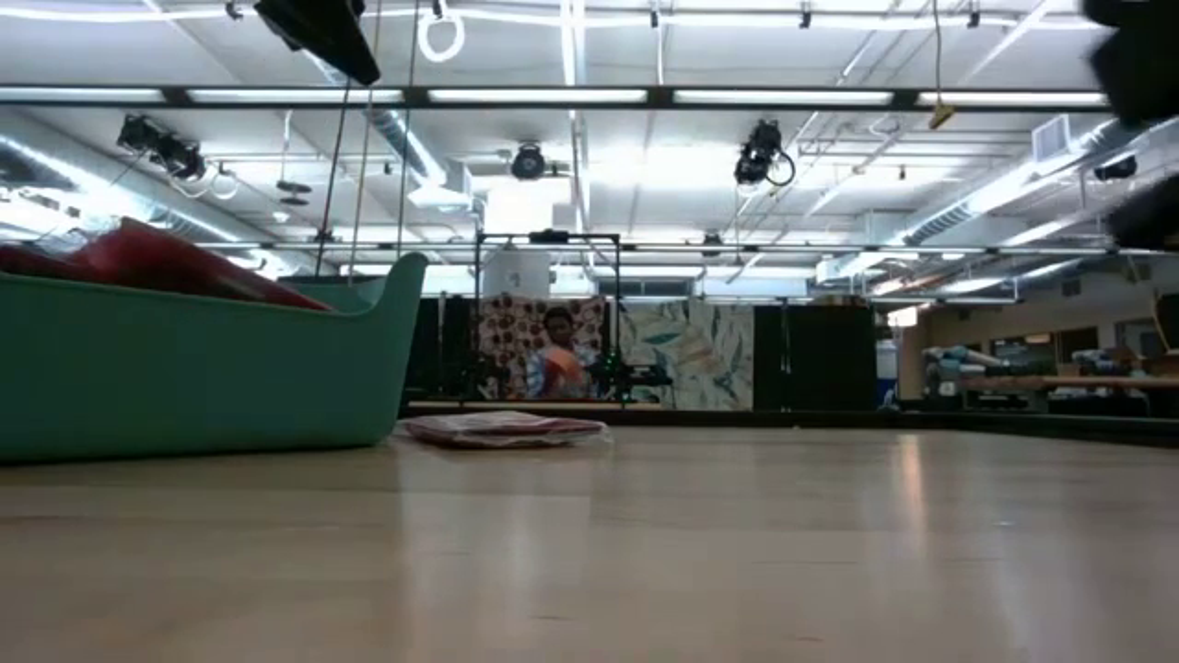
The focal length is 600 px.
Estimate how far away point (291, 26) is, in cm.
31.8
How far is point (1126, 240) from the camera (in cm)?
26.2
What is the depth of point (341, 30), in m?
0.278
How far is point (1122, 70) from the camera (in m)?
0.206
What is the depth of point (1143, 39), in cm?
19.7
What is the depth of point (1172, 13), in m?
0.186
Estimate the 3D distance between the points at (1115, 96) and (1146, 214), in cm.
7.2
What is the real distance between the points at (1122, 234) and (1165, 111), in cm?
7.4
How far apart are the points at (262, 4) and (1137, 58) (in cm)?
38.5
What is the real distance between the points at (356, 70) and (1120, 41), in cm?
32.7
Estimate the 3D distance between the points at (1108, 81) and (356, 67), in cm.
32.8
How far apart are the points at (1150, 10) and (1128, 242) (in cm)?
11.0
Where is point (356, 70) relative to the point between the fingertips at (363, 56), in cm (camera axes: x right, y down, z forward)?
-1.0, 0.0, 1.7
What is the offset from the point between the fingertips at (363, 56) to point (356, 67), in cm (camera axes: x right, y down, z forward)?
-1.0, -0.2, 1.7
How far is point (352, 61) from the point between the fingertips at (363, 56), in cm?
2.1
